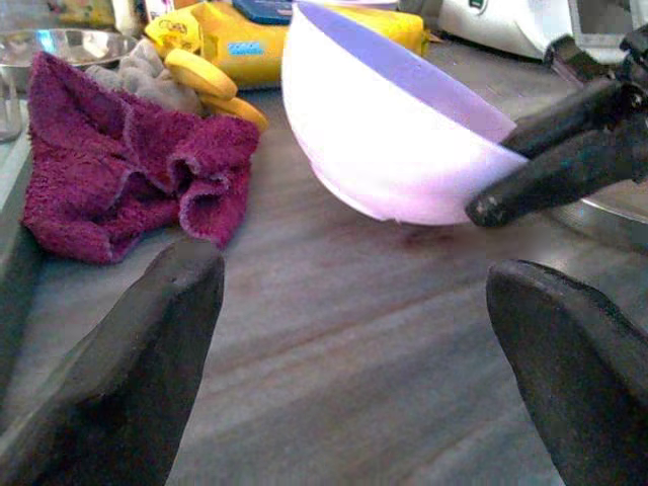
Where along the depth axis is the surface at (384, 288), counting from the camera in centimeters? Format: JSON
Answer:
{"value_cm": 18.2}
Please tell me the depth of the surface at (394, 44) as seen from the camera. I need it in centimeters. Format: JSON
Answer:
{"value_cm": 24.0}
More than 9 cm between the camera and the surface at (248, 279)? Format: JSON
Answer:
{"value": true}
What's the range from the camera to the surface at (411, 105) in centimeters? Format: JSON
Answer:
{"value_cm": 13.5}
